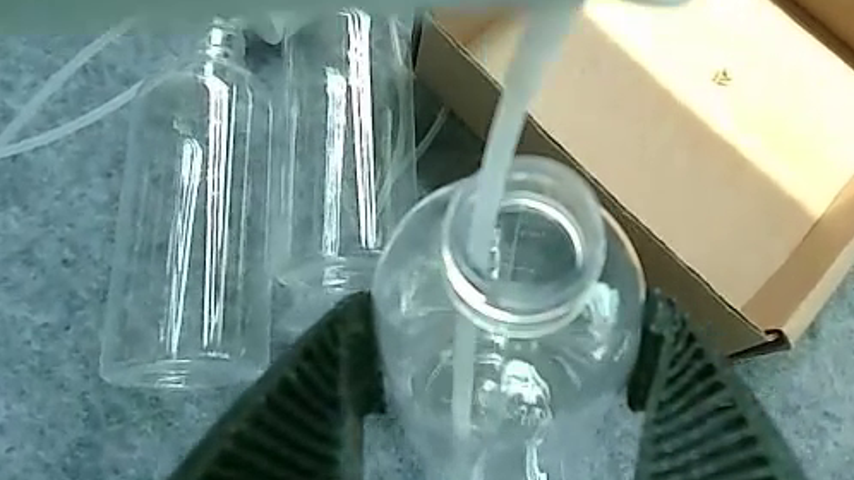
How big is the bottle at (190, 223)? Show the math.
True size ~ 11.2 cm
Edge pixels: (183, 387), (199, 50)
Size in the image = sqrt((199 - 183)**2 + (387 - 50)**2) = 337 px
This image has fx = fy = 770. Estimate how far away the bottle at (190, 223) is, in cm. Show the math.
Distance from the camera = focal length * true size / size in the image = 770 * 11.2 / 337 = 25.6 cm
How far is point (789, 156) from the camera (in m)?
0.297
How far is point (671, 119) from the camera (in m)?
0.293
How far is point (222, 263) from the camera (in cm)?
23.9
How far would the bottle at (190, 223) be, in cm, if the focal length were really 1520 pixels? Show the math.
Distance from the camera = focal length * true size / size in the image = 1520 * 11.2 / 337 = 50.5 cm
